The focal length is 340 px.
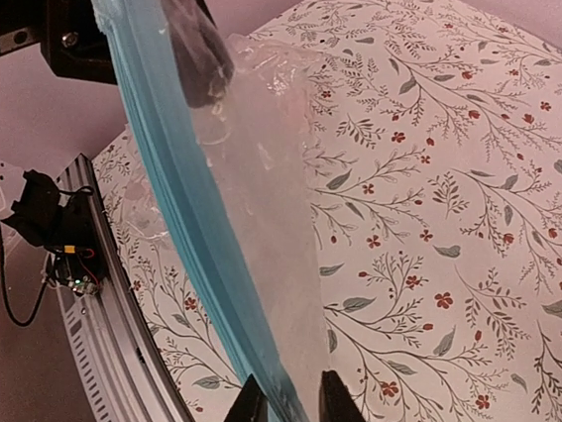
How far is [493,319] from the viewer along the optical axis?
0.26 m

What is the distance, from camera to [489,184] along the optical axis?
31.6cm

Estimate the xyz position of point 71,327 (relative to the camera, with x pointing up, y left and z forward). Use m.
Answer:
(-0.171, 0.309, 0.413)

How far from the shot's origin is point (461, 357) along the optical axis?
0.832 feet

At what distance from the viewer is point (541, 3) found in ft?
1.13

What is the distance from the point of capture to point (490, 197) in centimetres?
30.9

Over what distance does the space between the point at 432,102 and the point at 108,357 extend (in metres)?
0.53

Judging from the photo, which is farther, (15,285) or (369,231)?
(15,285)

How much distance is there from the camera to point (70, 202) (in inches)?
20.39

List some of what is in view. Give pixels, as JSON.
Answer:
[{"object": "zipper", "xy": [185, 203]}]

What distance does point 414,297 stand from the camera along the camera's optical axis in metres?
0.29

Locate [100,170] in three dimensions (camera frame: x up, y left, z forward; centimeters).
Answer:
(7.3, 32.9, 55.4)

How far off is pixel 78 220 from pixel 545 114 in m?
0.67

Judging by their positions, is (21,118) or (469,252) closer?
(469,252)

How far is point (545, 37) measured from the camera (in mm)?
377

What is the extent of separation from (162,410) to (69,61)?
35.7 cm

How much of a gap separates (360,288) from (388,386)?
0.10 metres

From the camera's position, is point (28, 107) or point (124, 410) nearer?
point (124, 410)
